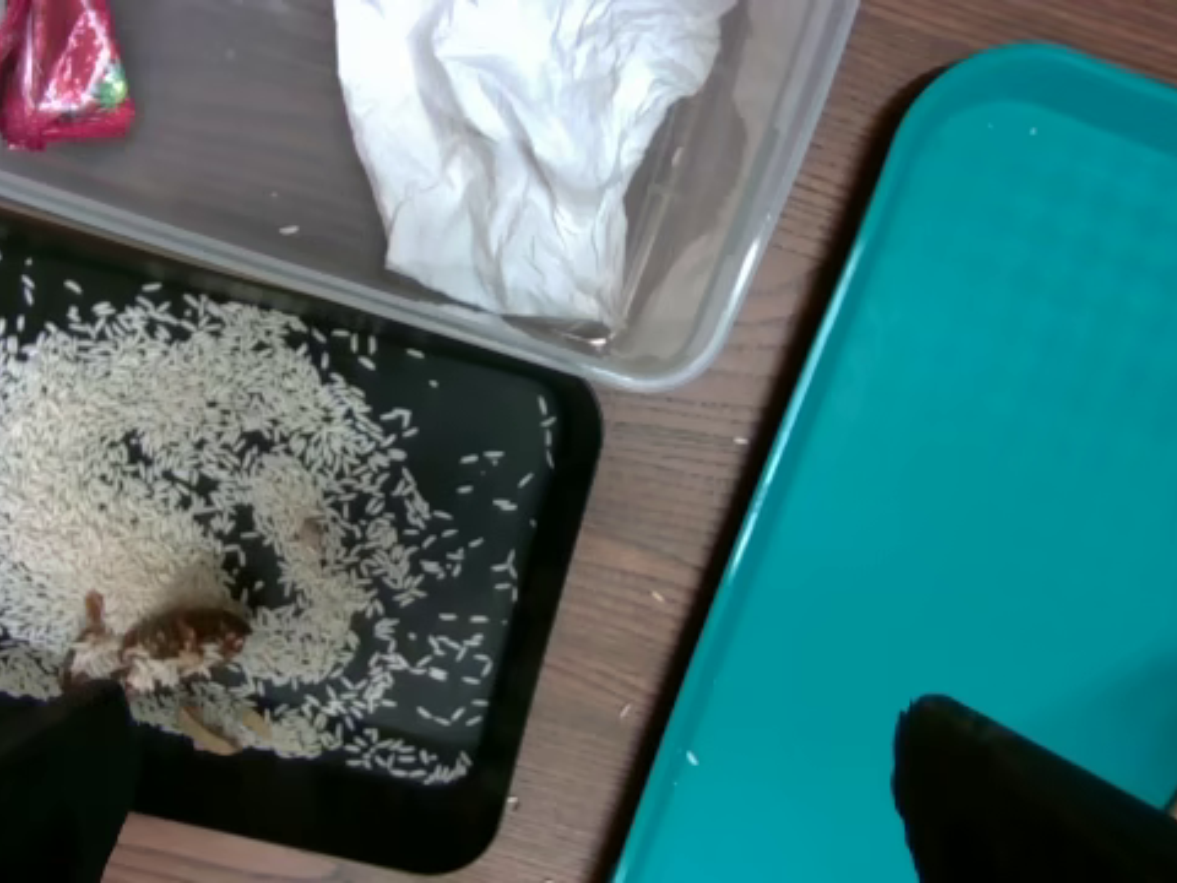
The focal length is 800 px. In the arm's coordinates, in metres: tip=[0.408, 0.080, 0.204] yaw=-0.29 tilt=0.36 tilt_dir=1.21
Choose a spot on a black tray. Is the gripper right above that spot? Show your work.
Black tray: pixel (324, 808)
Where the gripper would land: (500, 481)
Error right in the picture ≈ -0.068 m
Error up in the picture ≈ -0.133 m
Picture right, in the arm's axes = (cos(yaw), sin(yaw)) = (cos(-0.29), sin(-0.29)) = (0.958, -0.286)
Picture up, in the arm's axes = (-sin(yaw), cos(yaw)) = (0.286, 0.958)
Move = error right * picture right + error up * picture up = -0.068 * (0.958, -0.286) + (-0.133) * (0.286, 0.958) = (-0.103, -0.108) m
Goal = tip + move = (0.408, 0.080) + (-0.103, -0.108) = (0.305, -0.028) m
Distance to move = sqrt((-0.103)^2 + (-0.108)^2) = 0.149 m
Lined up (within 0.02 m)? 0.149 >= 0.02, so no
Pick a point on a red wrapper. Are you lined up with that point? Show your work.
Red wrapper: pixel (45, 87)
Where the gripper would land: (500, 481)
Error right in the picture ≈ -0.151 m
Error up in the picture ≈ 0.132 m
Picture right, in the arm's axes = (cos(yaw), sin(yaw)) = (cos(-0.29), sin(-0.29)) = (0.958, -0.286)
Picture up, in the arm's axes = (-sin(yaw), cos(yaw)) = (0.286, 0.958)
Move = error right * picture right + error up * picture up = -0.151 * (0.958, -0.286) + 0.132 * (0.286, 0.958) = (-0.107, 0.170) m
Goal = tip + move = (0.408, 0.080) + (-0.107, 0.170) = (0.301, 0.250) m
Distance to move = sqrt((-0.107)^2 + 0.170^2) = 0.201 m
Lined up (within 0.02 m)? 0.201 >= 0.02, so no
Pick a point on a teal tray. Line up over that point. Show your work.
Teal tray: pixel (1021, 540)
Where the gripper would land: (500, 481)
Error right in the picture ≈ 0.205 m
Error up in the picture ≈ -0.021 m
Picture right, in the arm's axes = (cos(yaw), sin(yaw)) = (cos(-0.29), sin(-0.29)) = (0.958, -0.286)
Picture up, in the arm's axes = (-sin(yaw), cos(yaw)) = (0.286, 0.958)
Move = error right * picture right + error up * picture up = 0.205 * (0.958, -0.286) + (-0.021) * (0.286, 0.958) = (0.190, -0.079) m
Goal = tip + move = (0.408, 0.080) + (0.190, -0.079) = (0.598, 0.001) m
Distance to move = sqrt(0.190^2 + (-0.079)^2) = 0.206 m
Lined up already (within 0.02 m)? 0.206 >= 0.02, so no
